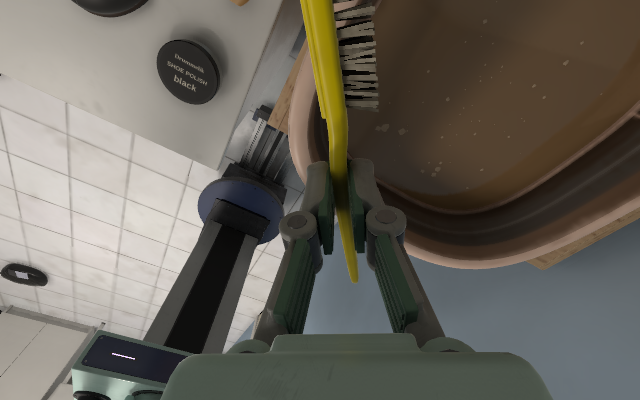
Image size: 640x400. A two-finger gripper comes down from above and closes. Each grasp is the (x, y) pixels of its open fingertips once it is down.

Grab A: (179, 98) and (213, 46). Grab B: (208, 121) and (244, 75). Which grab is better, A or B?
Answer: A

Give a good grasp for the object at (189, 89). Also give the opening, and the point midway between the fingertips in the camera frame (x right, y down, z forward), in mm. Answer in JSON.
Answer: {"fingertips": [[168, 33], [215, 103]], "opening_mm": 90, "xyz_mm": [-163, -166, 344]}

